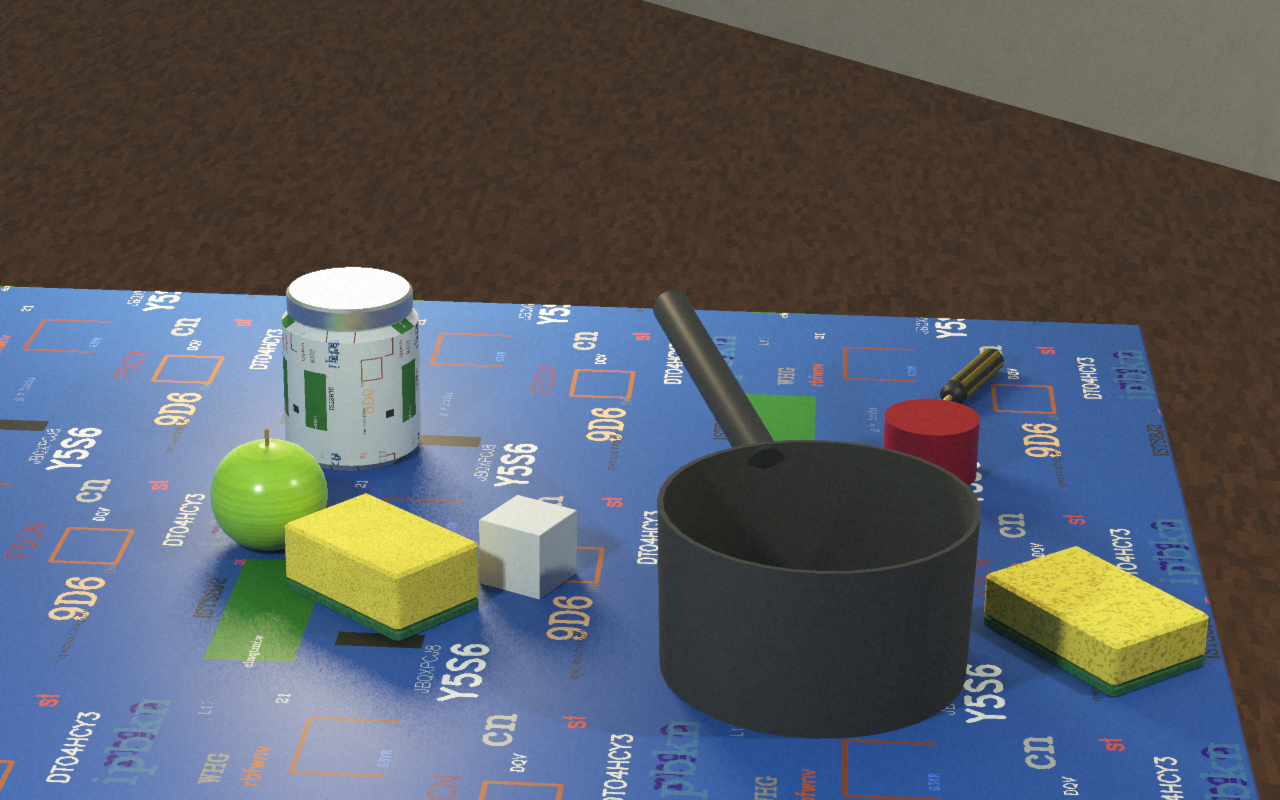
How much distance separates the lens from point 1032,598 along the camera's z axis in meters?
1.63

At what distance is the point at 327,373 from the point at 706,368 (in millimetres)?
247

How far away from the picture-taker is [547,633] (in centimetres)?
164.9

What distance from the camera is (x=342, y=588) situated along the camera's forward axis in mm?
1658

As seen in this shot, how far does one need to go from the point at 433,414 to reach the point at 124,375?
0.710ft

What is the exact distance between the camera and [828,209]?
470.9cm

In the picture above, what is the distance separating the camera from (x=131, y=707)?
5.134ft

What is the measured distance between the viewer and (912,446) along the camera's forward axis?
71.73 inches

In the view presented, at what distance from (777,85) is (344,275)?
3532mm

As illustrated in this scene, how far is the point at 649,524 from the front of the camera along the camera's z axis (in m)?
1.78

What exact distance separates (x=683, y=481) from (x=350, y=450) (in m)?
0.29

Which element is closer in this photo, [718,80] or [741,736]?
[741,736]

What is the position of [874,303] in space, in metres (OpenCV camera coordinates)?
(0.337, -0.139, 4.325)

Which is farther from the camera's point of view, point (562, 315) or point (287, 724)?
point (562, 315)

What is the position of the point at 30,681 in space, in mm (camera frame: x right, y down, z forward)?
(-322, 149, 1590)

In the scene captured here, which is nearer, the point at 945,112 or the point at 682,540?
the point at 682,540

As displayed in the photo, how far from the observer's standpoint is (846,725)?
1.54 m
